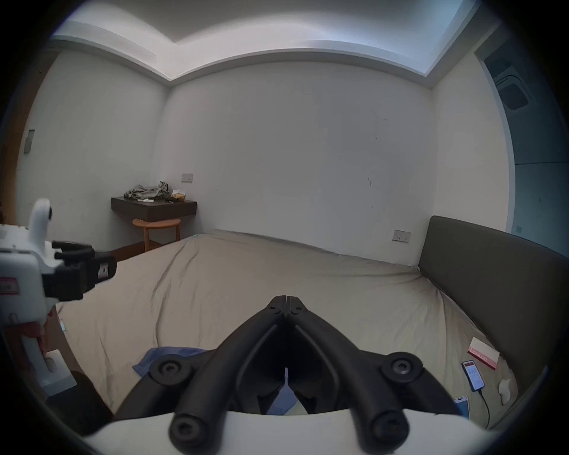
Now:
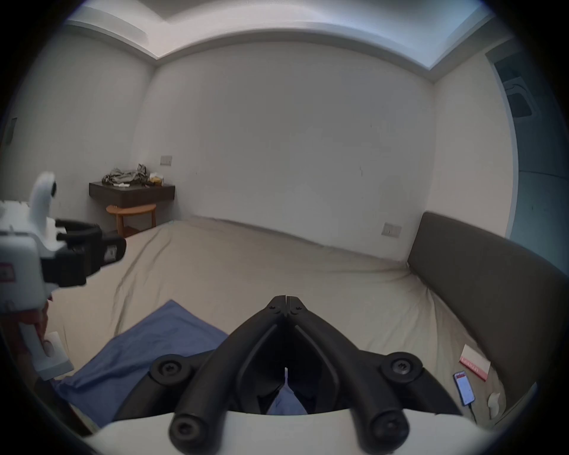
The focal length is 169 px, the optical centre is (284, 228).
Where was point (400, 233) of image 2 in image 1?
[410, 239]
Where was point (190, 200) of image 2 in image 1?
[211, 215]
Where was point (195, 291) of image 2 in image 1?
[227, 293]
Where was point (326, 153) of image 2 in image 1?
[337, 168]
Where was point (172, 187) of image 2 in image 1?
[194, 203]
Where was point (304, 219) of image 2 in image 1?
[319, 230]
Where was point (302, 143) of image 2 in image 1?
[314, 160]
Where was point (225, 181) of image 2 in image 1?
[244, 197]
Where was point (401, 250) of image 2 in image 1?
[412, 255]
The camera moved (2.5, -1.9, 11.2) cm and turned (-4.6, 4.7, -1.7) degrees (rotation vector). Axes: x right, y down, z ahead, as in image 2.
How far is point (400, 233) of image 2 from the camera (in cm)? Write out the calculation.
In image 1: (410, 239)
Lens distortion: too large to triangulate
Depth by eye ≈ 122.0 cm
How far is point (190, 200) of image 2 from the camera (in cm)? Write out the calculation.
In image 1: (211, 215)
Lens distortion: too large to triangulate
Depth by eye ≈ 143.6 cm
